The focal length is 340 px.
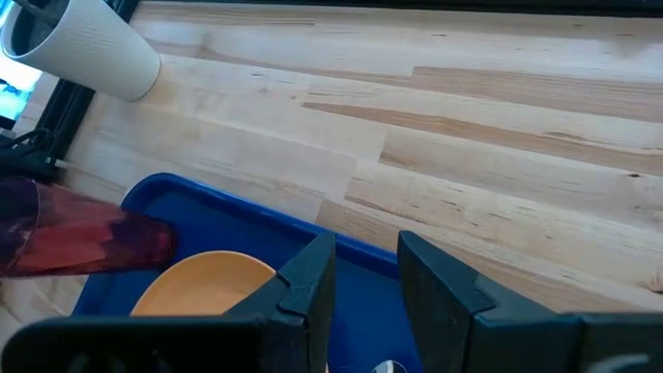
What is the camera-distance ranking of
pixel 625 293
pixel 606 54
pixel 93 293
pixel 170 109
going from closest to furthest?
pixel 625 293 < pixel 606 54 < pixel 93 293 < pixel 170 109

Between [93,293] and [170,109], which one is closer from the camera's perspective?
[93,293]

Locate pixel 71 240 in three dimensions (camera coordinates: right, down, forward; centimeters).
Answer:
(-23.4, 4.7, 29.4)

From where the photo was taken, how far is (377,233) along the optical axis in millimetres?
331

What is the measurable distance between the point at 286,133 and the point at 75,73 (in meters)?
0.30

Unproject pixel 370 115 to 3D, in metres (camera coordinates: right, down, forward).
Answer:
(0.037, -0.079, 0.367)

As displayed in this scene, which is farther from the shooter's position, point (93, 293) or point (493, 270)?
point (93, 293)

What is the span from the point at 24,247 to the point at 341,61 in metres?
0.35

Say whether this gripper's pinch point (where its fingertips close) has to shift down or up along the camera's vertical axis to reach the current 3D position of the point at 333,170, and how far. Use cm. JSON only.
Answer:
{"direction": "up", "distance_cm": 3.8}

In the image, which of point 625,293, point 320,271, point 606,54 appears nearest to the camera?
point 320,271

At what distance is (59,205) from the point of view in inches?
11.44

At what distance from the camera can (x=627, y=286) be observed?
0.826 feet

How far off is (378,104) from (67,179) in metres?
0.51

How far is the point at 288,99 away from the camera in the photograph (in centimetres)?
41.4

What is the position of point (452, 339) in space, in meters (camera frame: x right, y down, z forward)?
(0.024, 0.031, 0.068)

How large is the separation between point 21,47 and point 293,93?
14.38 inches

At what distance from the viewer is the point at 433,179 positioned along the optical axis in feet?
1.07

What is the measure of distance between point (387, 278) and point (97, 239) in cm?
27.8

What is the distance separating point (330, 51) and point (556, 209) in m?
0.30

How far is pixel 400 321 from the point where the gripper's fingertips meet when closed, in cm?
22.3

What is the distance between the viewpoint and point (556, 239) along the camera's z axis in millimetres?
276

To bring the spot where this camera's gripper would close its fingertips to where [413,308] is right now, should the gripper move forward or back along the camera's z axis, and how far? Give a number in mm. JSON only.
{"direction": "back", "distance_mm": 19}

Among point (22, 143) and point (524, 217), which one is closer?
point (524, 217)

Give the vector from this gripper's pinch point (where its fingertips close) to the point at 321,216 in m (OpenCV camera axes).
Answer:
(-0.026, 0.011, 0.249)

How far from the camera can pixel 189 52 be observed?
19.95 inches

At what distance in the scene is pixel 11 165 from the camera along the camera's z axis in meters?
0.50

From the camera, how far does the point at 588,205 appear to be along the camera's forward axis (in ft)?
0.90
